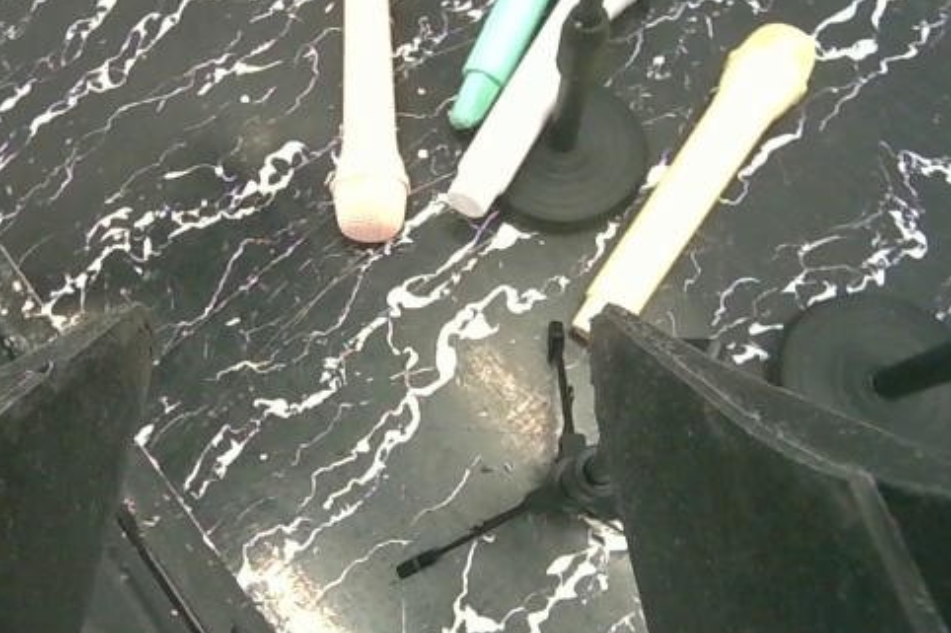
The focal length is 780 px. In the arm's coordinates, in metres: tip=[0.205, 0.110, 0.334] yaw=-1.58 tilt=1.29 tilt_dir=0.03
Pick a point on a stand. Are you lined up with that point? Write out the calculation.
Stand: at (875, 359)
Where the gripper would land if lowered vertically: (440, 485)
Gap right in the picture: about 0.240 m
Gap up in the picture: about 0.059 m
Picture right, in the arm's axes = (cos(yaw), sin(yaw)) = (cos(-1.58), sin(-1.58)) = (-0.009, -1.000)
Picture up, in the arm's axes = (-sin(yaw), cos(yaw)) = (1.000, -0.009)
Move = gap right * picture right + gap up * picture up = 0.240 * (-0.009, -1.000) + 0.059 * (1.000, -0.009) = (0.057, -0.241) m
Goal = tip + move = (0.205, 0.110) + (0.057, -0.241) = (0.262, -0.131) m
Distance to move = sqrt(0.057^2 + (-0.241)^2) = 0.248 m
Lined up (within 0.02 m)? 0.248 >= 0.02, so no
